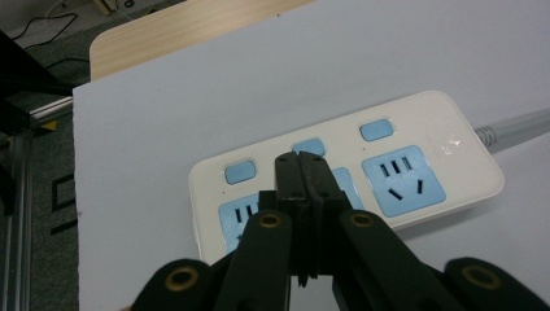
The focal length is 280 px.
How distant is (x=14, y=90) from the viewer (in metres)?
1.03

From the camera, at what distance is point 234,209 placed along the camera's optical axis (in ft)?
0.51

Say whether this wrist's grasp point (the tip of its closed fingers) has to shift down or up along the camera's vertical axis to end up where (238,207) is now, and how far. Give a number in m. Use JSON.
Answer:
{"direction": "down", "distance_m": 0.022}

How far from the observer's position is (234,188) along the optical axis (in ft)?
0.53

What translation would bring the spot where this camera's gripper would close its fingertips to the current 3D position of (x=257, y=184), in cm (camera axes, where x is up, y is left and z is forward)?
(-0.9, 2.0, 4.7)

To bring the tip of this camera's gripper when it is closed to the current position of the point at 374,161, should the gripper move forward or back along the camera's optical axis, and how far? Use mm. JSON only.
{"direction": "forward", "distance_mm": 43}

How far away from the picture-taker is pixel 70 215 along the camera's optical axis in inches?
37.36

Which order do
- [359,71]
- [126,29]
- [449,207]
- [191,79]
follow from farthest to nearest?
[126,29] > [191,79] > [359,71] > [449,207]

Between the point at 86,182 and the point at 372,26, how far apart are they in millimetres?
261

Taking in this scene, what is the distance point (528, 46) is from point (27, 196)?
4.430ft

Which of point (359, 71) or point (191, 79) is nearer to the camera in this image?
point (359, 71)

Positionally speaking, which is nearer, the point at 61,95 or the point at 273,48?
the point at 273,48

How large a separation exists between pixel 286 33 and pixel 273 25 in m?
0.02

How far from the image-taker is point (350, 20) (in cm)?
24.3

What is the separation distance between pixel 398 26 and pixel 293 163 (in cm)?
19.1

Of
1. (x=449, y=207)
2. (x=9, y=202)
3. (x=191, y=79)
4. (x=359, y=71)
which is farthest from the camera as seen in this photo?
(x=9, y=202)

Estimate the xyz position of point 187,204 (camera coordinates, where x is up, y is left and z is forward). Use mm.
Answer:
(-33, 60, 194)

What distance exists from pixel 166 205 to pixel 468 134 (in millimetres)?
193

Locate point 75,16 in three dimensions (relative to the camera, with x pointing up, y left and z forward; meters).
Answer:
(0.763, 1.086, 1.522)

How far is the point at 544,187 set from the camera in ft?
0.55

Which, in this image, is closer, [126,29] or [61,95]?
[126,29]

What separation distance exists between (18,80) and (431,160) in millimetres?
1354

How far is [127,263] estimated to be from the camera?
0.595ft

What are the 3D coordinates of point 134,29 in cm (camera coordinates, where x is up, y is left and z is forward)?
(14.3, 15.8, 31.4)

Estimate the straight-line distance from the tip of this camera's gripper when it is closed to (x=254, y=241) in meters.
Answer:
0.05

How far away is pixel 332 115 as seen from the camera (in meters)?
0.21

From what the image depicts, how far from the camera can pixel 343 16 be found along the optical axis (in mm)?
246
